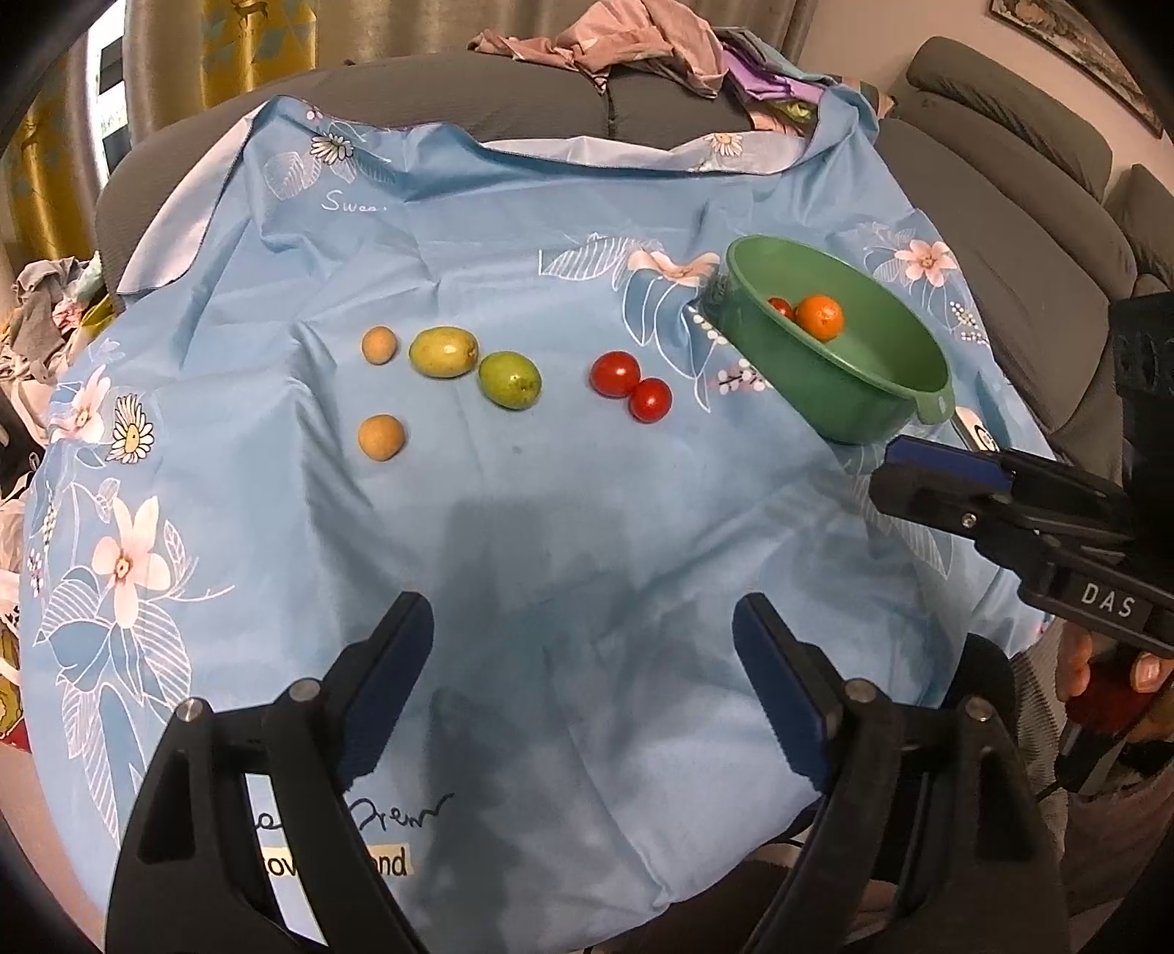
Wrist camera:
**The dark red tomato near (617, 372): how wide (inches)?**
1.3

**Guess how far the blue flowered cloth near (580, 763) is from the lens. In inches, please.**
6.1

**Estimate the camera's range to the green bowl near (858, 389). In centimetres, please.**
23.9

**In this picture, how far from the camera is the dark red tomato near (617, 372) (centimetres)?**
27.8

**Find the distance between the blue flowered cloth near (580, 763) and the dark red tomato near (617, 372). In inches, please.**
8.7

